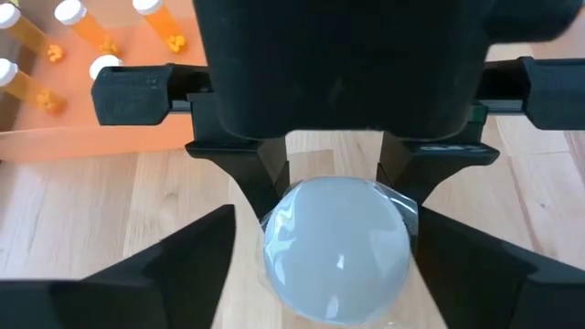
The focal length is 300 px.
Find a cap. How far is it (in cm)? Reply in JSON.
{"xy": [338, 247], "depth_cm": 9.2}
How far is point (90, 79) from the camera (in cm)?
32.8
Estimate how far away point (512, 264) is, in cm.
6.2
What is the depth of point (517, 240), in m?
0.22
